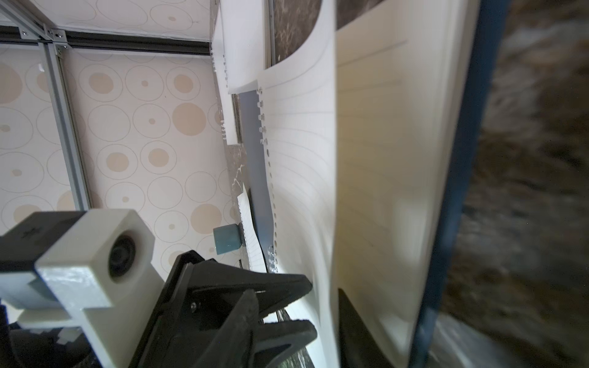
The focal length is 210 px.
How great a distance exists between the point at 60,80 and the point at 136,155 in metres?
0.245

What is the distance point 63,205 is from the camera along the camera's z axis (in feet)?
1.976

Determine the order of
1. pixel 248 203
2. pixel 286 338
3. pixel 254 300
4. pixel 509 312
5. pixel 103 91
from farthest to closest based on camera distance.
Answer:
1. pixel 103 91
2. pixel 248 203
3. pixel 286 338
4. pixel 254 300
5. pixel 509 312

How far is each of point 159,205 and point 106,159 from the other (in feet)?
0.637

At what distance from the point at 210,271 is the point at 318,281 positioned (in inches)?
3.01

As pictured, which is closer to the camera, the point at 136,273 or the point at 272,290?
the point at 136,273

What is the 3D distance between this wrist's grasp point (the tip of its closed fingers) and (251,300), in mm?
21

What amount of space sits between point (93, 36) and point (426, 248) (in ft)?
2.942

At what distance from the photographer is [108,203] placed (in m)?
0.642

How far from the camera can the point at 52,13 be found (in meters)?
0.503

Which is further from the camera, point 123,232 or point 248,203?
point 248,203

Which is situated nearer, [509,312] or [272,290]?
[509,312]

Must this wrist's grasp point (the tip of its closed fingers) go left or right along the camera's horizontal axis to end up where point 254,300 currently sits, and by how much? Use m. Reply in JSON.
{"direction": "left", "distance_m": 0.017}

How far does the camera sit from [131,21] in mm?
564

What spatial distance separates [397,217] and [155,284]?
0.152 m

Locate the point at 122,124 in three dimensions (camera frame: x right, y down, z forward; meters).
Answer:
(-0.533, -0.170, 0.643)

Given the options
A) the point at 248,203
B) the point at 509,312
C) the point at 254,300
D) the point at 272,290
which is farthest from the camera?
the point at 248,203

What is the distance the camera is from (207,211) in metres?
0.755

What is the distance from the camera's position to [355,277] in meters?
0.100

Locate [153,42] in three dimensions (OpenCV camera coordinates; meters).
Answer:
(-0.432, -0.405, 0.639)

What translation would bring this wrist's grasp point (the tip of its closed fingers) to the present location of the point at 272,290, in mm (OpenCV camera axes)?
(-14, 17, 44)

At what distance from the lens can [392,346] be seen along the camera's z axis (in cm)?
8.4

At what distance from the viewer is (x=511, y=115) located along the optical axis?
4.4 centimetres

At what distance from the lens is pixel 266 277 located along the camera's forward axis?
14.0 cm

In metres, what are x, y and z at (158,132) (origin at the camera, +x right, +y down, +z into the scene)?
(-0.445, -0.153, 0.681)

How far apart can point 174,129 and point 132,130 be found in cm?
11.9

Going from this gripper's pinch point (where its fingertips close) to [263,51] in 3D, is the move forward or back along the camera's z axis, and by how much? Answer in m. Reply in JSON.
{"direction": "forward", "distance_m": 0.071}
